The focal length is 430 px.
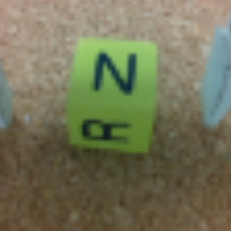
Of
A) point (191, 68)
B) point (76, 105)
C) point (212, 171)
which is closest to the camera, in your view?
point (76, 105)

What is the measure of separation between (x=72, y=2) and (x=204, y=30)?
76 millimetres

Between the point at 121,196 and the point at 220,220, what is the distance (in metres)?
0.041

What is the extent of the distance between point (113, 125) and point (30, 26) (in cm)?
9.2

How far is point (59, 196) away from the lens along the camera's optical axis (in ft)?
0.593

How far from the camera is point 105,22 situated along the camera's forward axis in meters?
0.237

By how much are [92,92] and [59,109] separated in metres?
0.042

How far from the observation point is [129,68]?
0.173 m

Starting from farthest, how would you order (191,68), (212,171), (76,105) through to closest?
(191,68), (212,171), (76,105)

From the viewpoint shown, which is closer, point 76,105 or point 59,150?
point 76,105

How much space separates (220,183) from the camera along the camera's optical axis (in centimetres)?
18.3

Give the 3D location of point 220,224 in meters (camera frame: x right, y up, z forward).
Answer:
(0.042, -0.043, 0.173)

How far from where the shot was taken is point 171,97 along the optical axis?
0.684ft

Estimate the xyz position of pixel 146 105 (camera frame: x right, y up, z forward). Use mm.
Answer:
(12, 4, 165)

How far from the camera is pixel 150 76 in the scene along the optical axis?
17.1 centimetres

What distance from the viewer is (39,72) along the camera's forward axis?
0.713ft

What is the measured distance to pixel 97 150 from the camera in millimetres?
192

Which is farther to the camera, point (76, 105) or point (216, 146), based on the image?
point (216, 146)

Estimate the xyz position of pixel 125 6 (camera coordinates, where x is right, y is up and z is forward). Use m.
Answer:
(0.006, 0.062, 0.244)

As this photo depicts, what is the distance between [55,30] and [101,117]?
0.273 ft

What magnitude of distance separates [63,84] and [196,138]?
0.069 m

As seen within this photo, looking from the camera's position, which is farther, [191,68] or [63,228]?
[191,68]

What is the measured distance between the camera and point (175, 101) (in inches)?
8.16
